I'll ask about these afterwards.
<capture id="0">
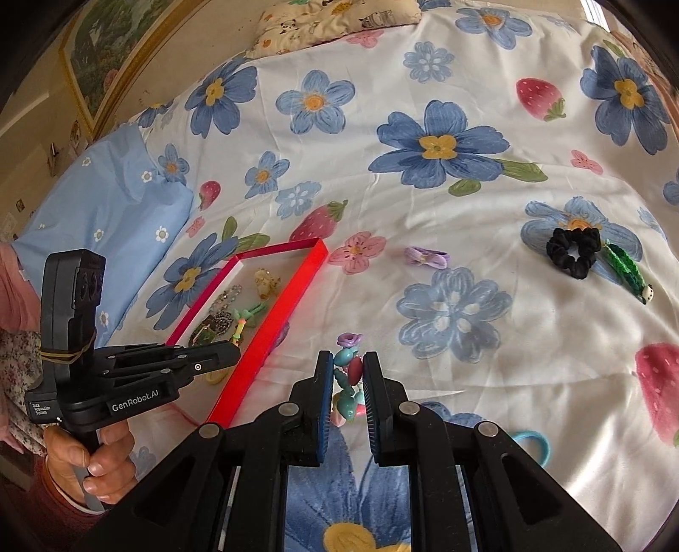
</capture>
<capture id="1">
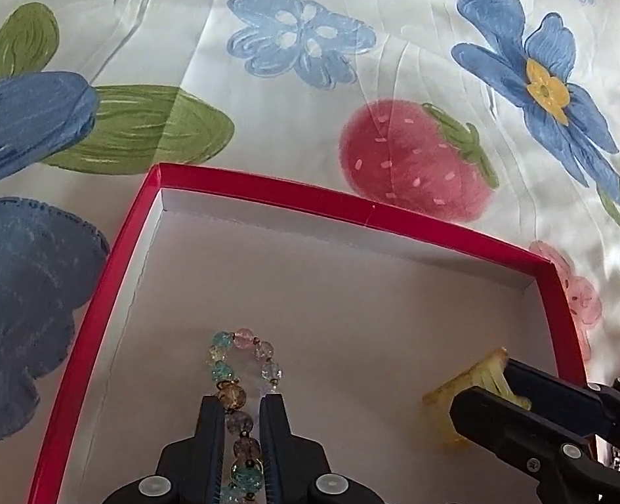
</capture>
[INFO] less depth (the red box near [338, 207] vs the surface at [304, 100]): the red box near [338, 207]
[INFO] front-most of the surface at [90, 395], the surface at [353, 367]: the surface at [90, 395]
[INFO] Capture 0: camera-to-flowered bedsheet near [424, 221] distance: 32.3 centimetres
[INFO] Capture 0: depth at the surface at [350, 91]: 44.9 centimetres
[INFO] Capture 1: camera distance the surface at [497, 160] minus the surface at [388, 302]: 9.1 centimetres
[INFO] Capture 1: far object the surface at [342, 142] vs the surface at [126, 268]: the surface at [342, 142]
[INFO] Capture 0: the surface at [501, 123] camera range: 38.4 centimetres
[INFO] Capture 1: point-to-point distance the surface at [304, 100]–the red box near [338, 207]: 10.8 centimetres
